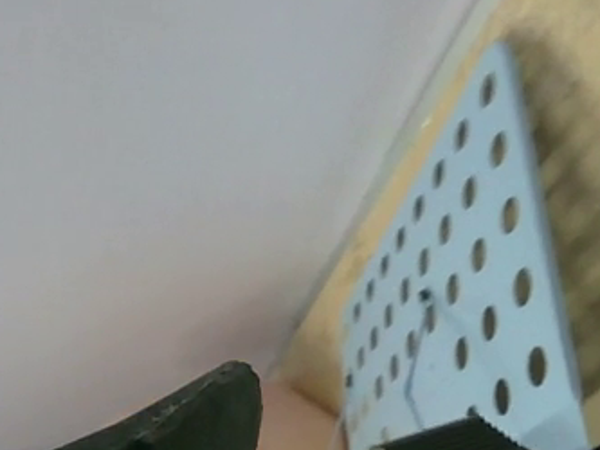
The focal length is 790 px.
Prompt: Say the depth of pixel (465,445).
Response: roughly 12 cm

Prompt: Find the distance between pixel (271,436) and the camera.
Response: roughly 78 cm

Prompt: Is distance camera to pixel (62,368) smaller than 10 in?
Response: no

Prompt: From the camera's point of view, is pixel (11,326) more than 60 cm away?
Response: yes

